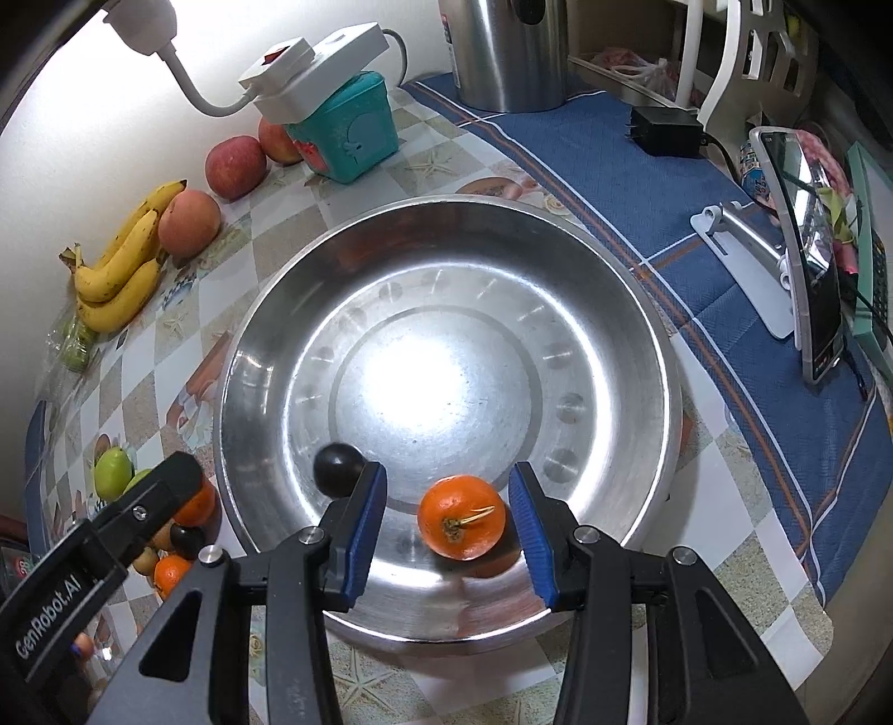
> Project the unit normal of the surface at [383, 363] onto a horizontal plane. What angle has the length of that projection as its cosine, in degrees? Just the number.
89
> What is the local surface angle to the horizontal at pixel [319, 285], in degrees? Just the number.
53
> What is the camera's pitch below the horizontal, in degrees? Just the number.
66
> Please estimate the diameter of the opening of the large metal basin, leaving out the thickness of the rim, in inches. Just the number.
9
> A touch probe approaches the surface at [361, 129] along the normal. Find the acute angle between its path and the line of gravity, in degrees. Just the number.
87
